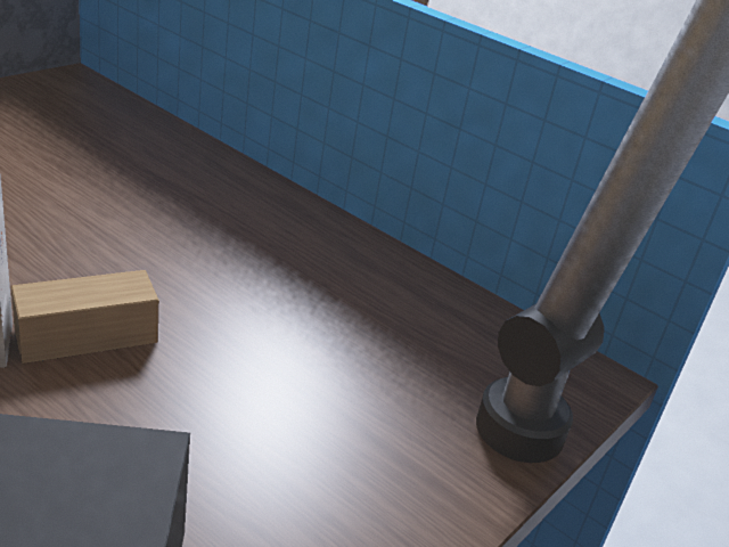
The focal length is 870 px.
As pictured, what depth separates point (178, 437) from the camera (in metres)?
0.54

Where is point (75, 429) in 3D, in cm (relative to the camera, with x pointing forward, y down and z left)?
(53.5, 9.6, 17.9)

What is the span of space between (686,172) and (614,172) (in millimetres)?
196

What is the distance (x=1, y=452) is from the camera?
0.51 meters

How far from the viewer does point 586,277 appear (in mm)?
620

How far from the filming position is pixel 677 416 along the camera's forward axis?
6.335 ft

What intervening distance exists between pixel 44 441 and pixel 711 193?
1.829 ft

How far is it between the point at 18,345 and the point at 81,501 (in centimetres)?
28.2

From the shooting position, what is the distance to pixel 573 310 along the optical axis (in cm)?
63.8

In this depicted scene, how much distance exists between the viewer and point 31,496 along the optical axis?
0.49 m

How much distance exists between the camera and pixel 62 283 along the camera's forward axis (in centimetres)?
74.1

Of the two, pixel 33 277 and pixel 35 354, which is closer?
pixel 35 354

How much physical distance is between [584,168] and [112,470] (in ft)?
1.66

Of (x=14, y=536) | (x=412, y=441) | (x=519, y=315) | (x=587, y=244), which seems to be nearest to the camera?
(x=14, y=536)

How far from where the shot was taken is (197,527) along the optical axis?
0.61m

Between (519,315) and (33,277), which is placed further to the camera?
(33,277)

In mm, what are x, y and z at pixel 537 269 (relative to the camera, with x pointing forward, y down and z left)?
(876, -4, -175)
